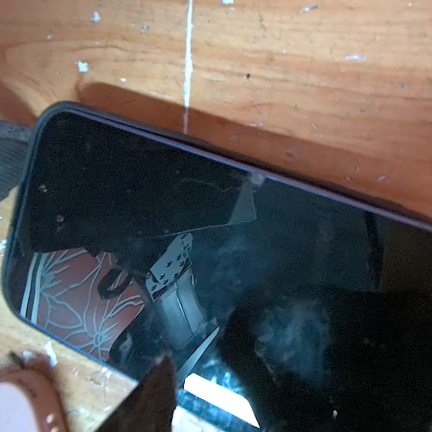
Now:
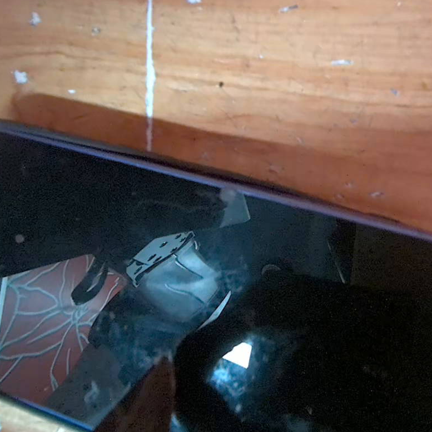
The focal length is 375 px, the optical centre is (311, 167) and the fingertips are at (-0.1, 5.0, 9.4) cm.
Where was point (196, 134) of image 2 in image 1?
[226, 120]
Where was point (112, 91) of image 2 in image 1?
[156, 80]
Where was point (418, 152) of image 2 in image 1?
[422, 141]
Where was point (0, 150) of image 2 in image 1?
[69, 128]
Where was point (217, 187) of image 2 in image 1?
[243, 170]
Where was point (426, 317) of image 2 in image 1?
[422, 301]
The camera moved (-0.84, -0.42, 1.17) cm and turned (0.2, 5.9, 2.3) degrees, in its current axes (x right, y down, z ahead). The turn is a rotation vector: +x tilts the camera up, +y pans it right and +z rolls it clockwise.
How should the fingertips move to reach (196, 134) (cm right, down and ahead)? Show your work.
Match in image 1: (226, 120)
Lens distortion: small
Without the rotation = (226, 120) rotated by (-0.2, -5.9, -2.3) degrees = (182, 124)
Parallax in x = 182 - 196 = -14 px
Pixels from centre = 182 - 311 = -129 px
Depth = (focal length * move right - pixels from centre * move ahead) / parallax = (375 * (-0.84) - (-129) * 1.17) / (-14) = (-315 - (-150.93)) / (-14) = -164.07 / (-14) = 11.7 cm
Right of the camera = (x - centre x) * depth / focal length = (196 - 311) * 11.7 / 375 = -3.6 cm
Down from the camera = (y - centre y) * depth / focal length = (134 - 167) * 11.7 / 375 = -1.0 cm
From the fingertips = (right, down, depth) - fingertips = (-3.6, -1.0, 11.7) - (-0.1, 5.0, 9.4) = (-3.5, -6.0, 2.3) cm
Would the fingertips close on that exact spot? no
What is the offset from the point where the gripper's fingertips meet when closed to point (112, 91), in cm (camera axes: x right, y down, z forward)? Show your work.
Match in image 1: (156, 80)
Lens distortion: small
Without the rotation = (156, 80) rotated by (-0.2, -5.9, -2.3) degrees = (105, 84)
Parallax in x = 105 - 112 = -7 px, too small to triangulate
Estimated depth: about 11.7 cm
Right of the camera: about -6.2 cm
Down from the camera: about -2.2 cm
From the fingertips = (right, down, depth) - fingertips = (-6.2, -2.2, 11.7) - (-0.1, 5.0, 9.4) = (-6.1, -7.2, 2.3) cm
Would the fingertips close on that exact spot? no
